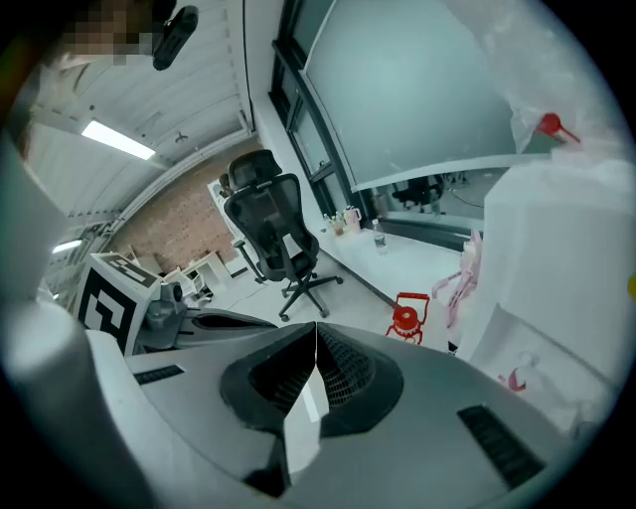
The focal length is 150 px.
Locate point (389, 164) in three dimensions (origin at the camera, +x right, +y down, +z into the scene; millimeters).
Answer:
(446, -556, 826)

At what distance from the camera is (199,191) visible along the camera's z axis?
243.8cm

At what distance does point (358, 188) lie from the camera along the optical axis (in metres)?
1.252

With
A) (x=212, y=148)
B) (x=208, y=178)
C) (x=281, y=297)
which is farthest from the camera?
(x=208, y=178)

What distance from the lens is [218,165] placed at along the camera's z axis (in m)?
2.426

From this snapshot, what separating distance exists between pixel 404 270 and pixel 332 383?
2.435 ft

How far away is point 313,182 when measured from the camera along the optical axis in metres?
2.034

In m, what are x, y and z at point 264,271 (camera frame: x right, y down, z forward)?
(-0.377, 0.141, 1.002)

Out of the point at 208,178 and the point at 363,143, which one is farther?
the point at 208,178

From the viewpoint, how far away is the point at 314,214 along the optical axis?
2207mm

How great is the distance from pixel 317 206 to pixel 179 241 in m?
3.029

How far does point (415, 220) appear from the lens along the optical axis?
38.30 inches

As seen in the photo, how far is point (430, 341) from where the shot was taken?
0.322m

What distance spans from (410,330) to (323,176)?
174.9 cm

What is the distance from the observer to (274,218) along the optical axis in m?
0.945

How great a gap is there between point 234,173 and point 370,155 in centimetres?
89.9

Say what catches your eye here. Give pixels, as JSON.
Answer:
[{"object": "dispenser", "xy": [556, 249]}]

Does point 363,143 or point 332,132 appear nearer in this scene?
point 363,143
